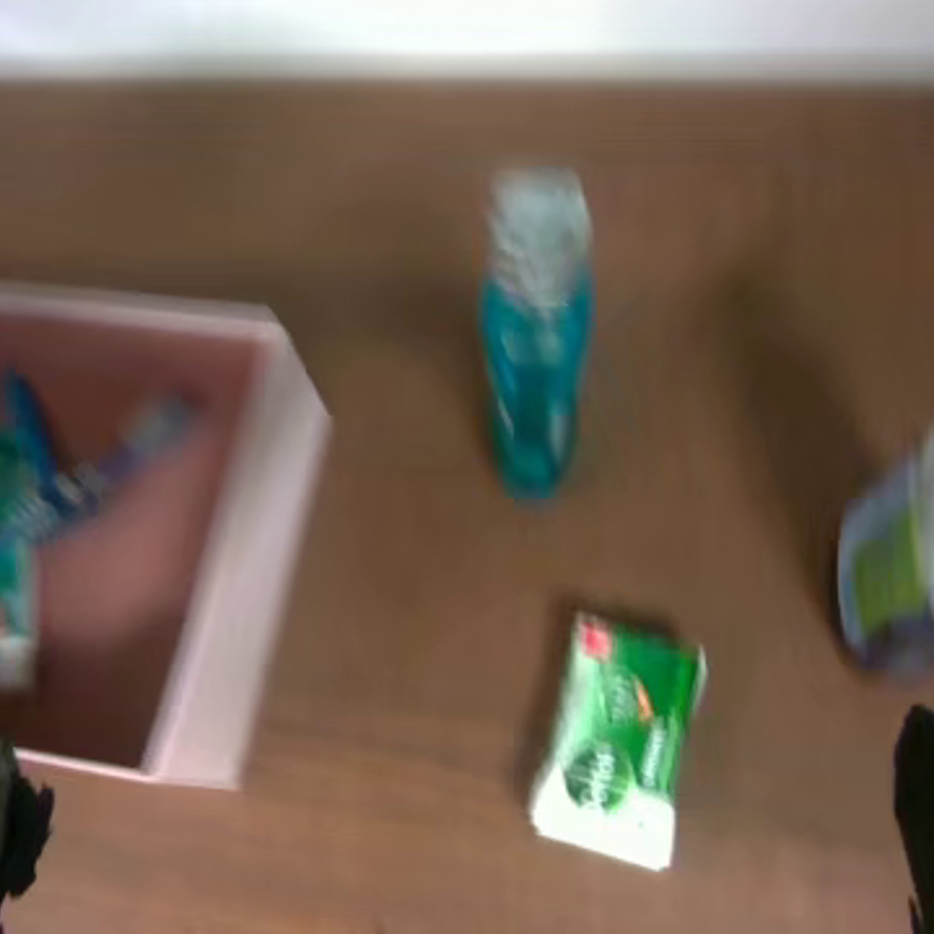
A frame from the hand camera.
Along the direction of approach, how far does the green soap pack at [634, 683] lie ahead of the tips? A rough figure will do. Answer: 21 centimeters
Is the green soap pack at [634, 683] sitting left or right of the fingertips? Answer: right
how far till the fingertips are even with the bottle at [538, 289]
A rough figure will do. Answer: 21 centimeters
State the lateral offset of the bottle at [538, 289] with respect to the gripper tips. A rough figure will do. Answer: right 4 centimeters
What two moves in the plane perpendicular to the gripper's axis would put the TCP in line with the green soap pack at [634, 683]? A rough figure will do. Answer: right 9 centimeters, then down 16 centimeters
